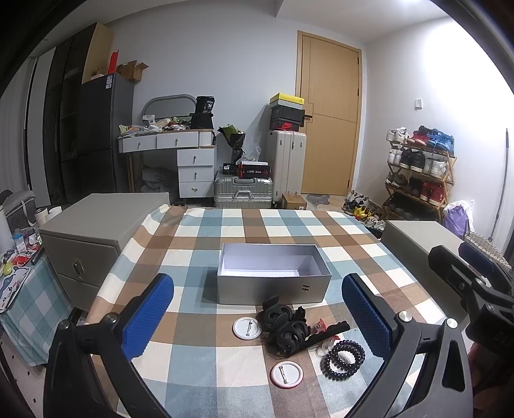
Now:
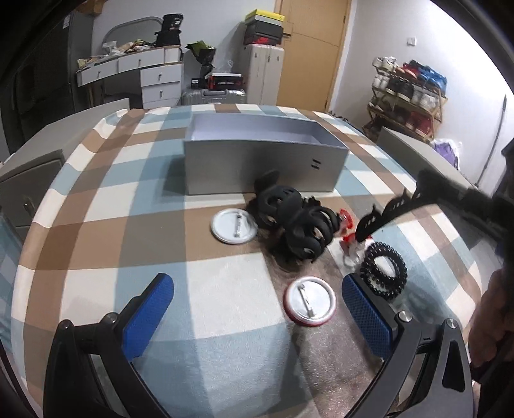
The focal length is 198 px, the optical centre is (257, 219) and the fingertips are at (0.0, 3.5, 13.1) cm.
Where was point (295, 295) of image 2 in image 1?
[276, 371]
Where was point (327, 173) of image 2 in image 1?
[315, 292]
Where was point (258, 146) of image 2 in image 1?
[266, 280]
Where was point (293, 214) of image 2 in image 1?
[282, 325]
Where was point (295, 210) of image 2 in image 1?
[283, 322]
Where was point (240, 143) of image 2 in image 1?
[254, 278]
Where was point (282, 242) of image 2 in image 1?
[274, 340]
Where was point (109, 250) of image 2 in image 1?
[166, 332]
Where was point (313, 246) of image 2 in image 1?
[291, 344]
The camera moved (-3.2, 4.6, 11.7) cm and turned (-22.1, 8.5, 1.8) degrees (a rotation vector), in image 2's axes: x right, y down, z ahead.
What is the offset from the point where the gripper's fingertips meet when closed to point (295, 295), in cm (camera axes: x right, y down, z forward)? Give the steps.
Match in image 1: (276, 371)
Lens distortion: too large to triangulate
Depth by eye ≈ 14.1 cm
Right of the camera ≈ 2.8 cm
Down from the camera ≈ 5.8 cm
From the fingertips = (right, down, depth) - fingertips = (2.8, 5.8, 14.1) - (0.0, 3.5, 13.1) = (2.8, 2.3, 1.0) cm
Between the fingers? no
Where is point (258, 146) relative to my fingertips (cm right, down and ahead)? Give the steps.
Match in image 1: (266, 280)
Lens distortion: too large to triangulate
Depth by eye ≈ 18.2 cm
Right of the camera ≈ 0.1 cm
Down from the camera ≈ -7.1 cm
From the fingertips = (right, down, depth) - fingertips = (0.1, -7.1, 18.2) - (0.0, 3.5, 13.1) = (0.1, -10.6, 5.1) cm
Between the fingers? no
